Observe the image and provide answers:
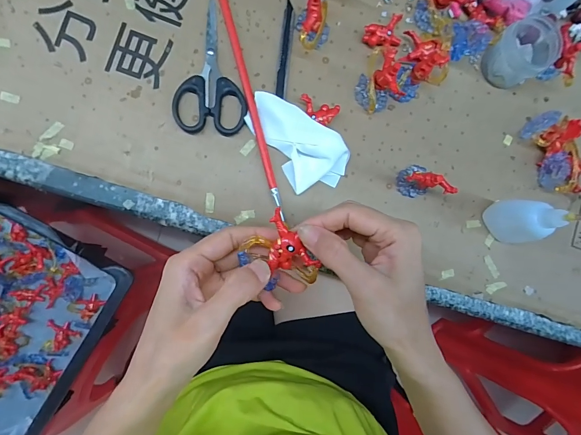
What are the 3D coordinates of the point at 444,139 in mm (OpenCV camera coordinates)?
(162, -81, 361)

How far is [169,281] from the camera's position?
0.218 meters

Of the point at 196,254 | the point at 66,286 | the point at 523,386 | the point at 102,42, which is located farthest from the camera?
the point at 523,386

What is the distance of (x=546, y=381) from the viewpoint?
2.516 ft

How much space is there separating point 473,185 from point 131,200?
341mm

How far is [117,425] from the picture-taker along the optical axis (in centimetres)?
20.3

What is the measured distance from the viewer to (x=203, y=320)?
0.197 meters

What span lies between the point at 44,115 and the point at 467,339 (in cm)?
109.6

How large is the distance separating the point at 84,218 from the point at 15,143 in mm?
650

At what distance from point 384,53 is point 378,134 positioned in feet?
0.242

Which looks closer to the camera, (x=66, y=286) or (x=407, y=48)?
(x=407, y=48)

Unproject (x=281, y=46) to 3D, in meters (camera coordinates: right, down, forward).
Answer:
(-0.009, -0.166, 0.343)

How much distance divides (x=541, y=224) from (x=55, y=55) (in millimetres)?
458

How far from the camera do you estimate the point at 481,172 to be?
358 mm

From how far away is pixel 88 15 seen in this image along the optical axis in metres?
0.325

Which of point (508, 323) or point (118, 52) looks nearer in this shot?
point (118, 52)

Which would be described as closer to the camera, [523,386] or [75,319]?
[75,319]

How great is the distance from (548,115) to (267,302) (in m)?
0.349

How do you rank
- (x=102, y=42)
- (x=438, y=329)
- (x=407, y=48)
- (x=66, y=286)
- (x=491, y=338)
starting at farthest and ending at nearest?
(x=438, y=329) > (x=491, y=338) > (x=66, y=286) > (x=407, y=48) > (x=102, y=42)

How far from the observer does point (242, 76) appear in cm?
33.4

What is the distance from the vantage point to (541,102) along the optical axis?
37.8 centimetres

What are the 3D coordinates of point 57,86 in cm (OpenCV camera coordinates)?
(-20.7, -11.6, 31.5)

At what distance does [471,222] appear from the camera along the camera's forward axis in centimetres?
35.1
